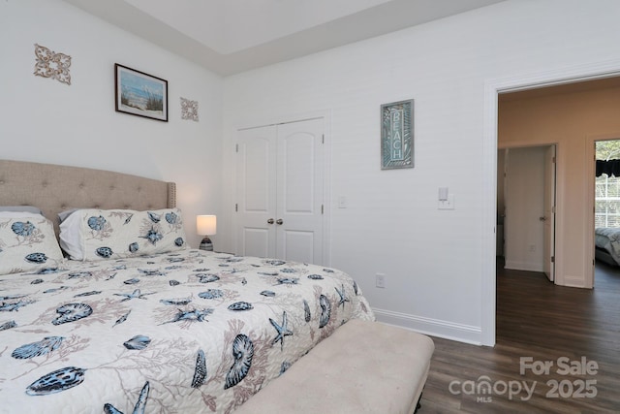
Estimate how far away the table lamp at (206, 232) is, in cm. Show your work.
Edge pixels: (206, 214), (206, 250)
Real size ~ 37.7 cm
Apparent size = 250 - 214 = 36 px
Focal length ~ 310 px
Depth = focal length * real size / apparent size = 310 * 37.7 / 36 = 324.6 cm
